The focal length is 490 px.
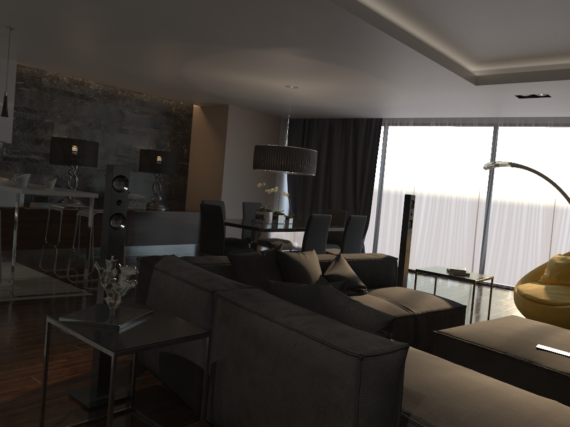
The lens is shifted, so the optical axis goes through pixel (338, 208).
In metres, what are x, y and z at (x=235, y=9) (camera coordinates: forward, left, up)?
(3.59, 0.76, 1.47)

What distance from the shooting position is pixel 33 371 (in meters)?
2.92

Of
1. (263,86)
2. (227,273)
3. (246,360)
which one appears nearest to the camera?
(246,360)

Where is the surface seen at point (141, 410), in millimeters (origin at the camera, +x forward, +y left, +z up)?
(2561, 1033, -1058)

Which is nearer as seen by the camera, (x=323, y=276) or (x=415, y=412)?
(x=415, y=412)

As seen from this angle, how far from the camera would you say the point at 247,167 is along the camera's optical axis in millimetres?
8582

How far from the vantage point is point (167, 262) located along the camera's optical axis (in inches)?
121

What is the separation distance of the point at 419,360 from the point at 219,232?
11.2 ft

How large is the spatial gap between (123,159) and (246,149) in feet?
6.47

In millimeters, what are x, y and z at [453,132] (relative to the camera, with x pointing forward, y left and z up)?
(7889, -1847, 1227)

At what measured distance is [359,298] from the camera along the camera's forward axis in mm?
3666

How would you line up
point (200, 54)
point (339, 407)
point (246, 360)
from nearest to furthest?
point (339, 407), point (246, 360), point (200, 54)

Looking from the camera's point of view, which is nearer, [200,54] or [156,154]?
[200,54]

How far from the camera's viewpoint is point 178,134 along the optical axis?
848cm

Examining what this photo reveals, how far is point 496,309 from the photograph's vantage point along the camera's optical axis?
5.82m

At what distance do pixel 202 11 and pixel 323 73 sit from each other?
72.7 inches

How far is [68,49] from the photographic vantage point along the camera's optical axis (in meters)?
5.27

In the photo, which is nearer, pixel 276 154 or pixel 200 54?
pixel 200 54

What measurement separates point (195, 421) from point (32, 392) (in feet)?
3.09

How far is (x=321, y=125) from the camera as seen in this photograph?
9.03m

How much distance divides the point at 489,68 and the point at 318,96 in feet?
7.81

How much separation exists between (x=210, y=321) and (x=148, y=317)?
0.32 m

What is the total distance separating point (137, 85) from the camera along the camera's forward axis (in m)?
7.11
